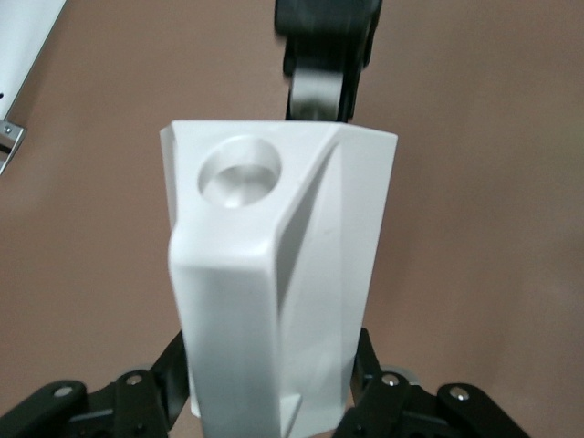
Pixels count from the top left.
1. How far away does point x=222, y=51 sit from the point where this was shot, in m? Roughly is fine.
0.57
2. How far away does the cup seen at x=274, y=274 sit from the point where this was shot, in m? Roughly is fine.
0.10
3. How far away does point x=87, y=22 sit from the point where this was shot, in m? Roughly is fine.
0.56
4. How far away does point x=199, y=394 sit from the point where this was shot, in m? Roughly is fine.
0.12
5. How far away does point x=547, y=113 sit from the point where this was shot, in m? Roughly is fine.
0.57
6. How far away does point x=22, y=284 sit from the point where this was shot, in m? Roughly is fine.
0.52
